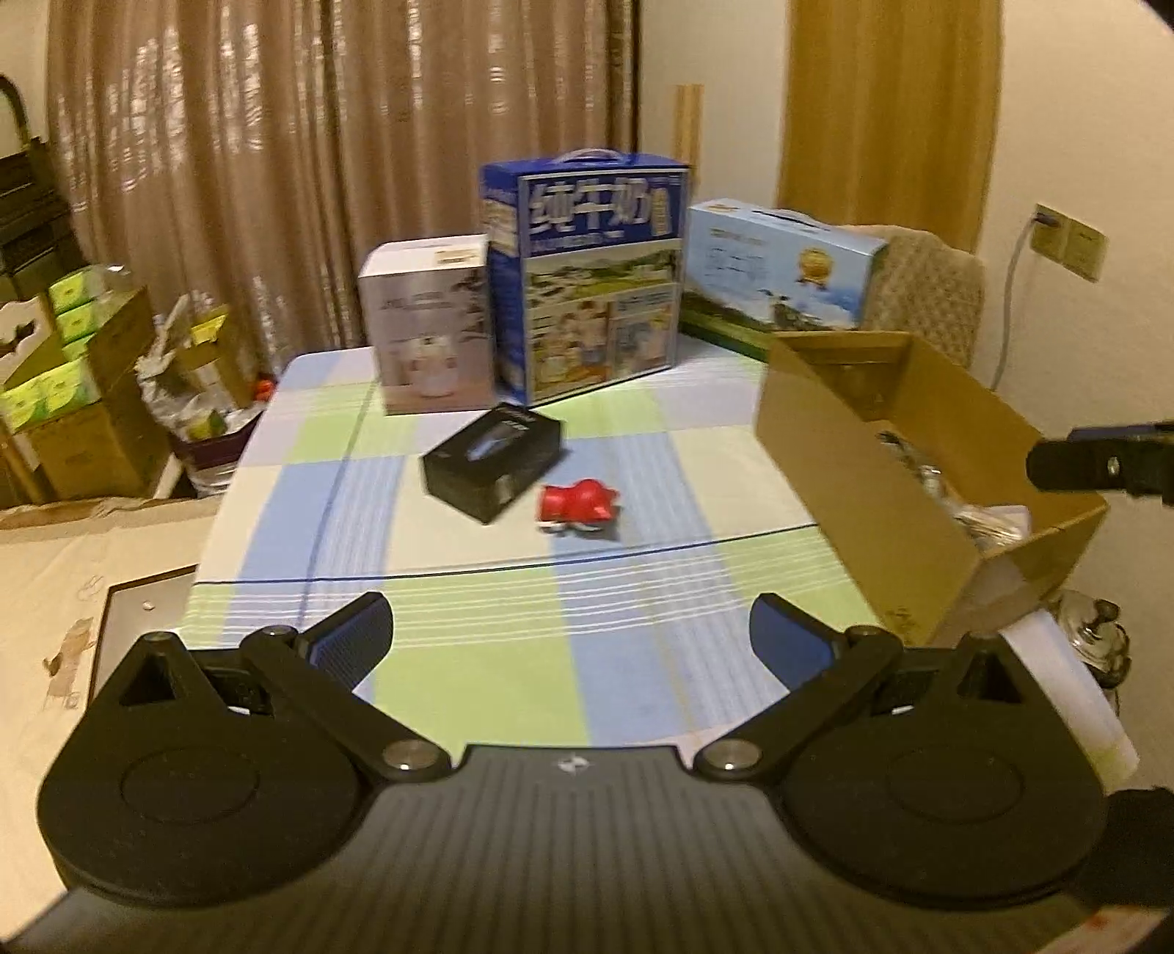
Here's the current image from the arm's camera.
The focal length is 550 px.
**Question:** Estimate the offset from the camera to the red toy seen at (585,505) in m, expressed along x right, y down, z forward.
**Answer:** [0.011, 0.034, 0.475]

